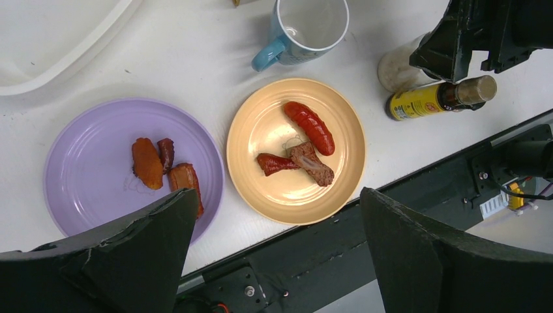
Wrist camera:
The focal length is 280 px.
Q1. After spinning the image half a turn, is the purple plate near (94, 192) on the left-hand side?
A1. no

Q2. Which edge of the yellow-labelled bottle near (444, 97), left or right as the camera sees it, should a person grab to hold it at the end nearest the gripper?
A2. left

Q3. After turning the image 90 degrees clockwise, is the yellow-labelled bottle near (444, 97) above or below the red sausage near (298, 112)?
A3. below

Q4. Reading the picture downward from its upper edge, which comes last, the blue mug or the red sausage?
A4. the red sausage

